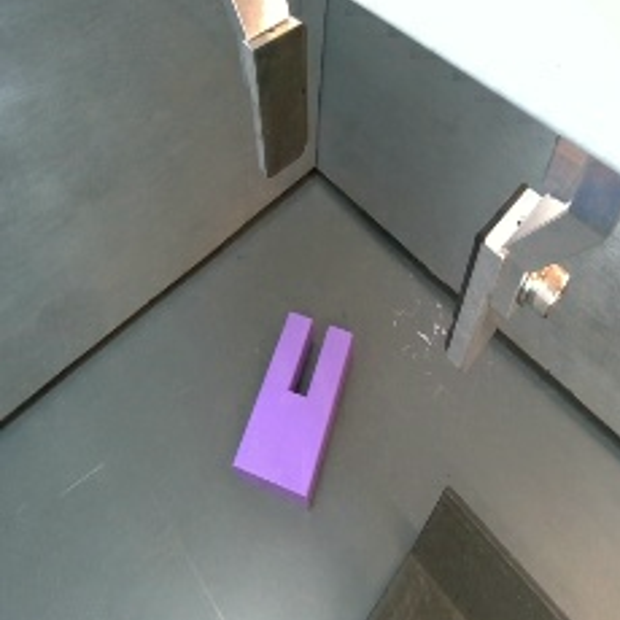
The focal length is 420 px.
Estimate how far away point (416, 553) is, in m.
0.259
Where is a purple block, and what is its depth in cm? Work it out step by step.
Position in the image: (287, 438)
Edges: (259, 394), (333, 419)
Span in the image = √((333 - 259)² + (419 - 394)²) = 78 px
Real span ≈ 5.3 cm
Depth = focal length × real span / span in the image = 420 × 5.3 / 78 = 28.5 cm
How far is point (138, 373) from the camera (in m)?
0.326
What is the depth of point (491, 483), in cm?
28.7
